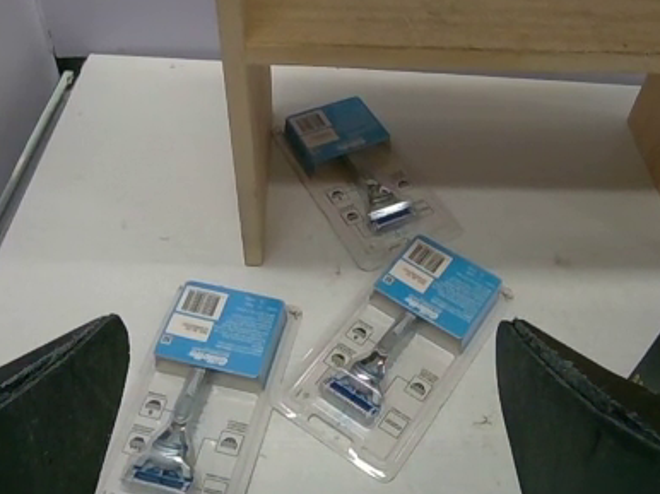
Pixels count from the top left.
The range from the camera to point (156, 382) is 49.1 cm.
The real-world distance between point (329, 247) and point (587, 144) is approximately 29.5 cm.
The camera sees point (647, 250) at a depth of 58.6 cm.
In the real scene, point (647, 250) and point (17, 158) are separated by 61.0 cm, point to point.
